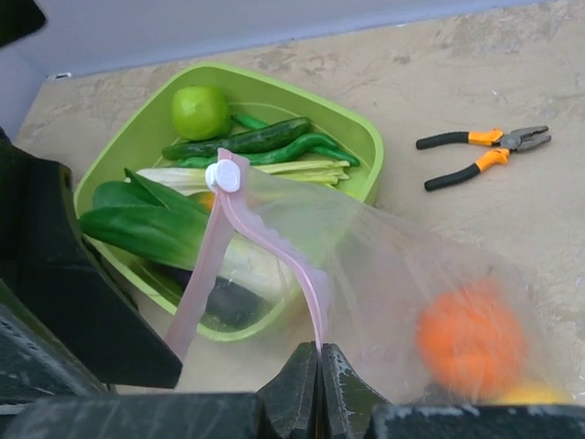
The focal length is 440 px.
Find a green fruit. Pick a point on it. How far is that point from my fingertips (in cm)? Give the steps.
Where the fingertips would meet: pixel (319, 352), depth ~ 14.6 cm
Green fruit: pixel (198, 108), depth ~ 56.0 cm
Forward = object depth - fingertip depth = 56.0 - 14.6 = 41.4 cm
Right of the fingertips ~ -16.2 cm
Down from the fingertips ~ -21.1 cm
Total distance = sqrt(forward**2 + right**2 + down**2) = sqrt(41.4**2 + (-16.2)**2 + (-21.1)**2) = 49.2 cm
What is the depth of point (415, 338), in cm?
32.1
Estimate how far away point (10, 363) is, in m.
0.111
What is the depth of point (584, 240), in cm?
42.0
